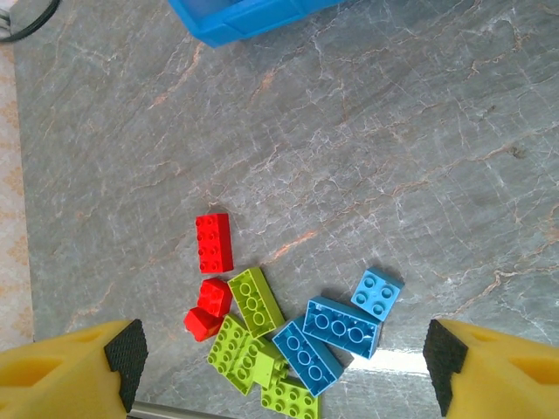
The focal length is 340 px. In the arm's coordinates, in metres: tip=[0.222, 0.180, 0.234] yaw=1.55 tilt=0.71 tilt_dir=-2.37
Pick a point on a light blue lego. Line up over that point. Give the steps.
Light blue lego: pixel (377, 291)
Going straight down, the gripper lands at: (424, 253)
Offset right in the picture ≈ -0.033 m
Offset up in the picture ≈ -0.032 m
Picture right, in the arm's axes = (cos(yaw), sin(yaw)) = (cos(1.55), sin(1.55)) = (0.021, 1.000)
Picture up, in the arm's axes = (-sin(yaw), cos(yaw)) = (-1.000, 0.021)
Move = offset right × picture right + offset up × picture up = -0.033 × (0.021, 1.000) + (-0.032) × (-1.000, 0.021) = (0.031, -0.034) m
Target = tip + move = (0.222, 0.180) + (0.031, -0.034) = (0.253, 0.146) m
Distance to move = √(0.031² + (-0.034)²) = 0.046 m
Lined up to begin with (within 0.02 m)? 0.046 ≥ 0.02, so no
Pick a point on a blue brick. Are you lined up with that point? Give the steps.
Blue brick: pixel (319, 370)
Going straight down, the gripper lands at: (424, 253)
Offset right in the picture ≈ -0.090 m
Offset up in the picture ≈ -0.112 m
Picture right, in the arm's axes = (cos(yaw), sin(yaw)) = (cos(1.55), sin(1.55)) = (0.021, 1.000)
Picture up, in the arm's axes = (-sin(yaw), cos(yaw)) = (-1.000, 0.021)
Move = offset right × picture right + offset up × picture up = -0.090 × (0.021, 1.000) + (-0.112) × (-1.000, 0.021) = (0.110, -0.092) m
Target = tip + move = (0.222, 0.180) + (0.110, -0.092) = (0.332, 0.088) m
Distance to move = √(0.110² + (-0.092)²) = 0.143 m
Lined up (within 0.02 m)? 0.143 ≥ 0.02, so no
